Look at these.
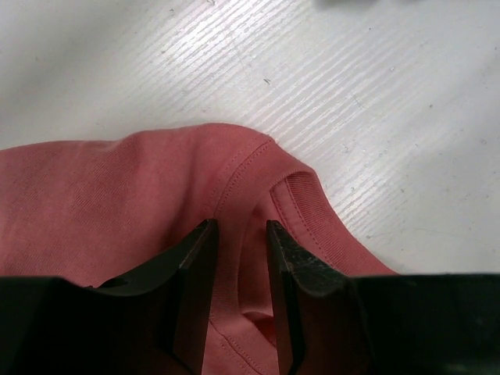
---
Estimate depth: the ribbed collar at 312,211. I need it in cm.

The ribbed collar at 312,211 sits about 15.7 cm away.

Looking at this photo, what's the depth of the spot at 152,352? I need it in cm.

It's about 6.3 cm away.

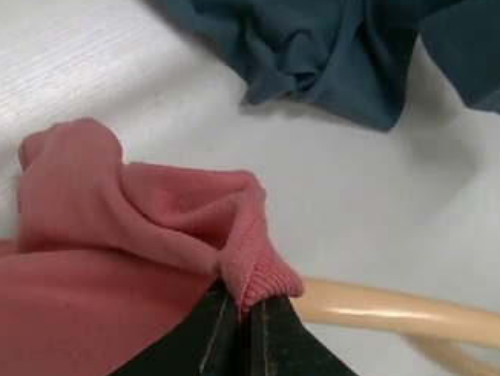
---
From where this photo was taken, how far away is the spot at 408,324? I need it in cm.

Its depth is about 16.4 cm.

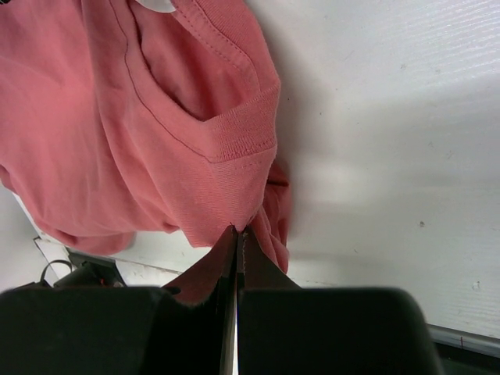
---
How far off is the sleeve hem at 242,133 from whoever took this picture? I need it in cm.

Maybe 14.3 cm.

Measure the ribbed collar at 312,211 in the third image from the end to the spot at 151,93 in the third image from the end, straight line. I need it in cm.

I get 10.0 cm.

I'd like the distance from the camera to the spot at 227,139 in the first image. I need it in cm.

I'd estimate 14.6 cm.

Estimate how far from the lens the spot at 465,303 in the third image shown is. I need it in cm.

Close to 17.1 cm.

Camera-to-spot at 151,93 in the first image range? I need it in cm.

14.9 cm from the camera.

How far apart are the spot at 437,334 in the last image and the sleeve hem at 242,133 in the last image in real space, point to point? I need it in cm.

About 17.8 cm.

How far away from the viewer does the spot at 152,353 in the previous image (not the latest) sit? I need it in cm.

It's 9.4 cm away.

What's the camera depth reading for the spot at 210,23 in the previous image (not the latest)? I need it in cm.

Looks like 49.6 cm.

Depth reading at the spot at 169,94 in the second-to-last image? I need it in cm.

Approximately 48.2 cm.

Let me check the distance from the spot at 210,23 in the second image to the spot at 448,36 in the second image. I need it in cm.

Looks like 19.3 cm.

